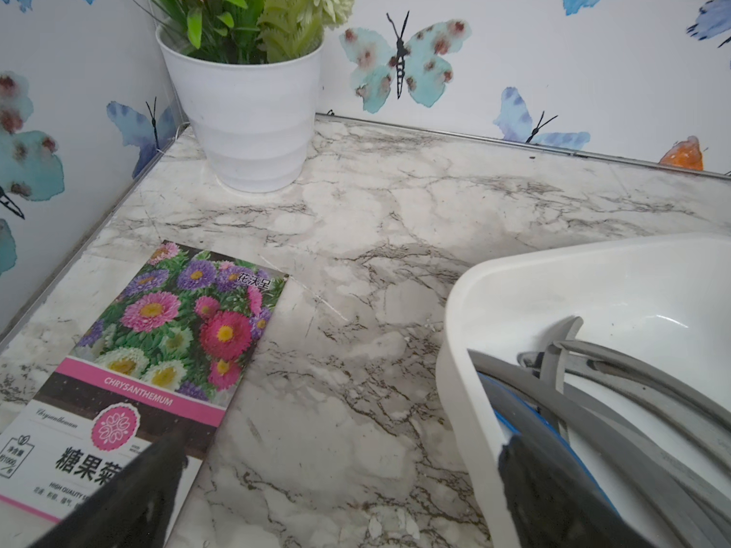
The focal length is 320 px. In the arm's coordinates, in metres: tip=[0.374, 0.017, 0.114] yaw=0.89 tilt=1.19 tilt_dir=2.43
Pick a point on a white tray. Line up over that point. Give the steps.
White tray: at (683, 300)
Spot straight below the gripper: (320, 502)
Gap right in the image ≈ 0.272 m
Gap up in the image ≈ 0.117 m
Image right, in the arm's axes = (cos(yaw), sin(yaw)) = (cos(0.89), sin(0.89)) = (0.629, 0.777)
Image up, in the arm's axes = (-sin(yaw), cos(yaw)) = (-0.777, 0.629)
Move = gap right × image right + gap up × image up = 0.272 × (0.629, 0.777) + 0.117 × (-0.777, 0.629) = (0.080, 0.285) m
Target = tip + move = (0.374, 0.017) + (0.080, 0.285) = (0.454, 0.302) m
Length of the move = √(0.080² + 0.285²) = 0.296 m
Lined up to begin with (within 0.02 m)? 0.296 ≥ 0.02, so no
